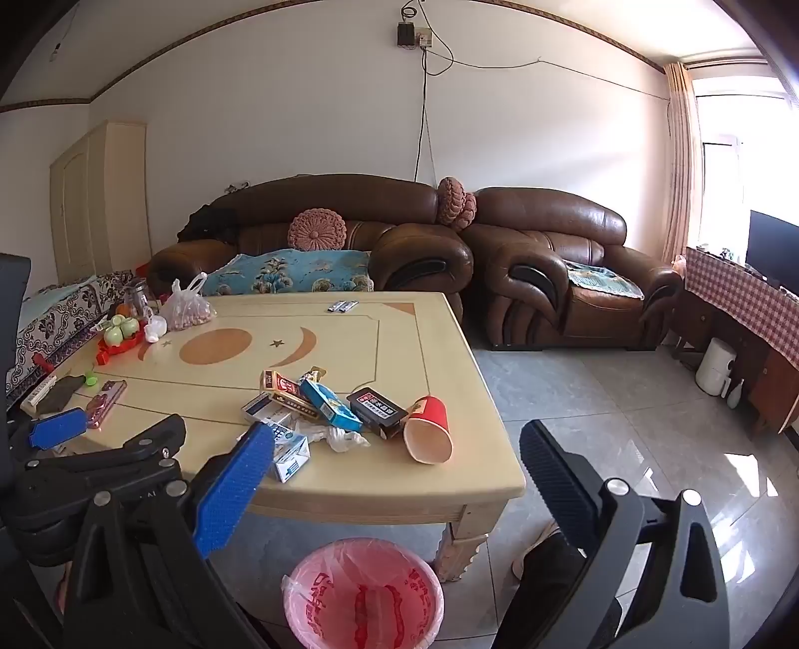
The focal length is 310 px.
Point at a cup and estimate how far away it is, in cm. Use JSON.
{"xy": [428, 442], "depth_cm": 39.2}
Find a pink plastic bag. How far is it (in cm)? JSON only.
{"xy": [356, 593], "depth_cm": 52.0}
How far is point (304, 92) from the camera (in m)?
1.670
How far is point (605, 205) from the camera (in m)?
1.967
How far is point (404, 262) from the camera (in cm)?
138.7
